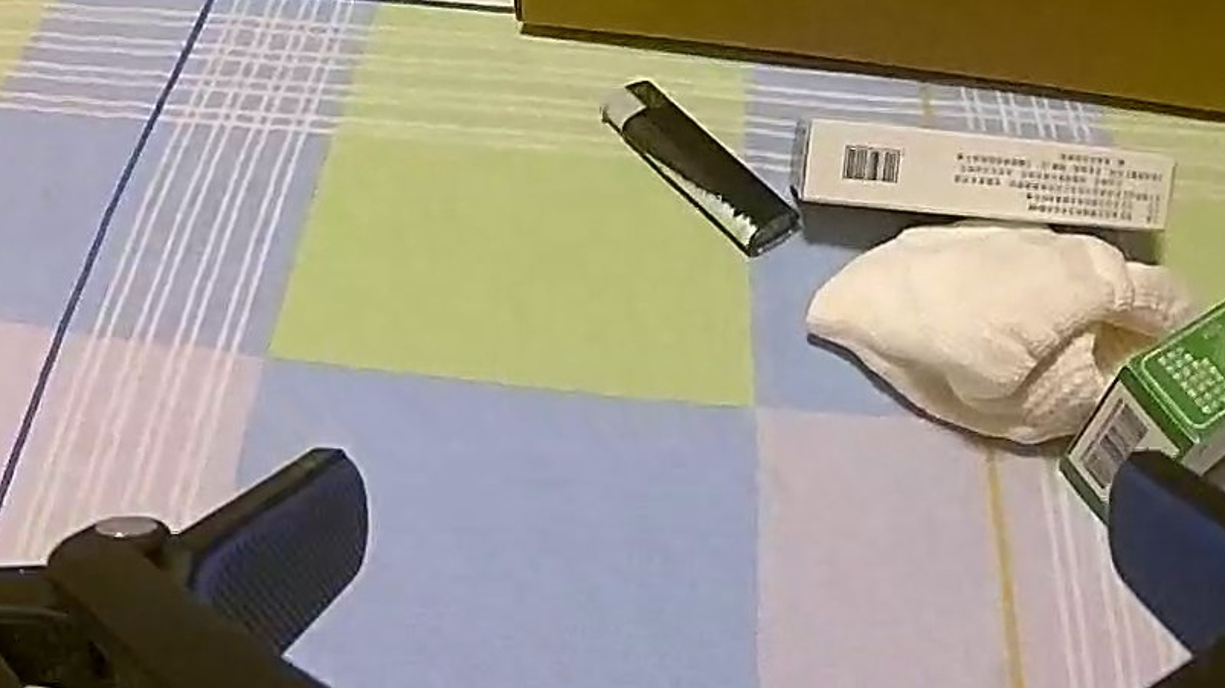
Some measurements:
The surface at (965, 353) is 4 cm above the work surface.
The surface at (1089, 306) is 5 cm above the work surface.
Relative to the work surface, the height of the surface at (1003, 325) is 5 cm.
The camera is 29 cm above the work surface.
